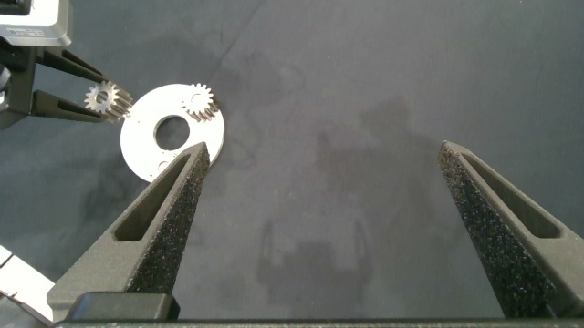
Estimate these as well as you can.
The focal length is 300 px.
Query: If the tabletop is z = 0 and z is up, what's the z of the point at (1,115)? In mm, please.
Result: 166mm.
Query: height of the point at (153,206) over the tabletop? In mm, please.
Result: 277mm.
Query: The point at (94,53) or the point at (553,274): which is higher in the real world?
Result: The point at (553,274).
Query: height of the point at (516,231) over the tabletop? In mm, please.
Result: 283mm.
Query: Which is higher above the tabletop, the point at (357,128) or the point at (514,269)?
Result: The point at (514,269).
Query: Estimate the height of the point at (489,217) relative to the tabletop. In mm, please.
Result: 272mm.
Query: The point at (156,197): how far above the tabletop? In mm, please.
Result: 275mm.
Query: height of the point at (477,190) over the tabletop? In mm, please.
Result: 268mm.
